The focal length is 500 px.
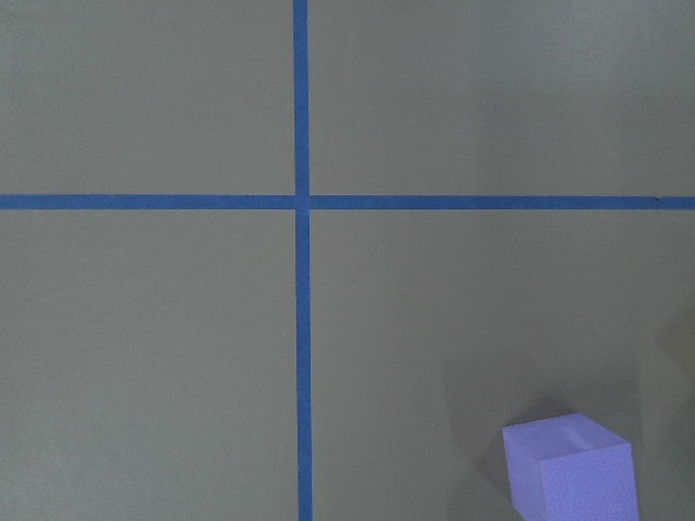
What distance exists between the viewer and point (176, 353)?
0.35 metres

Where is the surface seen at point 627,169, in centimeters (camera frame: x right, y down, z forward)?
(20.8, -6.9, 37.5)

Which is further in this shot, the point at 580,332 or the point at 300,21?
the point at 580,332

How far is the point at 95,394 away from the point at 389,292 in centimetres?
21.5

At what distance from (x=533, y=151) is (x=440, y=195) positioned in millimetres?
77

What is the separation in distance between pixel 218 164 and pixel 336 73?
0.341 ft

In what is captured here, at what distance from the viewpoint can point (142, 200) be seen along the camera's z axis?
34.4 centimetres

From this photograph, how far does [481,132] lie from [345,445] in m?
0.25

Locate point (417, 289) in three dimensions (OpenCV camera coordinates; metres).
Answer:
(0.050, 0.019, 0.363)

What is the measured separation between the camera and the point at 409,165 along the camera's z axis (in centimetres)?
36.0

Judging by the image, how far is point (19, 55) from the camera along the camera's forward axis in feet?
1.10

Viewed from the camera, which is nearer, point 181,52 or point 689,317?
point 181,52

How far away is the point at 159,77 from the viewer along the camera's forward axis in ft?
1.13

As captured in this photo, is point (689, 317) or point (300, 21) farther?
point (689, 317)

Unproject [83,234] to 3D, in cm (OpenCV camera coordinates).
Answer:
(-18.0, -1.9, 34.2)

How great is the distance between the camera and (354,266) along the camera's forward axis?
0.36m

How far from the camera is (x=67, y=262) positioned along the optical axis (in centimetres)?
34.2

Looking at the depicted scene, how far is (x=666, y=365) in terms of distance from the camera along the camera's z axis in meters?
0.38

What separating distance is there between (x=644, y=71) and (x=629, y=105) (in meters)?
0.03

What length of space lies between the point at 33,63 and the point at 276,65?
0.533 ft

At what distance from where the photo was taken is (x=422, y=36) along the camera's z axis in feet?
1.18
